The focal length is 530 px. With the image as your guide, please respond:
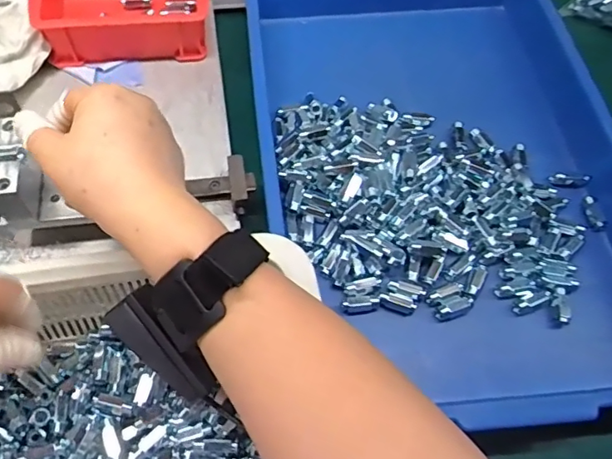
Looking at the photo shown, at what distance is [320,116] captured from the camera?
18.78 inches

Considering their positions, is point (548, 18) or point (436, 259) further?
point (548, 18)

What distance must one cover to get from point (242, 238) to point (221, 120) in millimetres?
207

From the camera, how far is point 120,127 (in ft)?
0.889

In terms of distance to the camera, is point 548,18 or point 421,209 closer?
point 421,209

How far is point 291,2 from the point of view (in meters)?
0.535

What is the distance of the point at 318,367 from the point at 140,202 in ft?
0.390

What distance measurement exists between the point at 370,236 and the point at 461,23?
269 millimetres

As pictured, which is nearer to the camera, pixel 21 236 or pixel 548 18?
pixel 21 236

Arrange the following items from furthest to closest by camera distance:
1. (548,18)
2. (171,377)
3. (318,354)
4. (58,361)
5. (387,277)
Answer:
(548,18)
(387,277)
(58,361)
(171,377)
(318,354)

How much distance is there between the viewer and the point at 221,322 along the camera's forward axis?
25.1 centimetres

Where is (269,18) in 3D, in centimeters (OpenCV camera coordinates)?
(-3.9, -21.7, 54.2)

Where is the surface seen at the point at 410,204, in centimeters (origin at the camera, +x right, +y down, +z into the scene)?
(8.1, -2.0, 43.2)

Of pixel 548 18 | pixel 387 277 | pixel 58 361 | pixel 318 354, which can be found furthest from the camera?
pixel 548 18

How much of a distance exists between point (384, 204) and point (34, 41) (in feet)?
1.071

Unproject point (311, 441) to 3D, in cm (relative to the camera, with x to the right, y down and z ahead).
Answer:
(0.1, 9.1, 22.8)

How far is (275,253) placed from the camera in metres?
0.337

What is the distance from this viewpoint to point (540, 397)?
346mm

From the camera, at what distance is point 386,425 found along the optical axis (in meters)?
0.226

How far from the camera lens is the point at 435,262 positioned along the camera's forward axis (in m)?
0.419

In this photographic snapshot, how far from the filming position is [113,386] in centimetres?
34.6

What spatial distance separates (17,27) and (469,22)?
426 mm

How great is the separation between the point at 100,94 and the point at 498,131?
14.43 inches
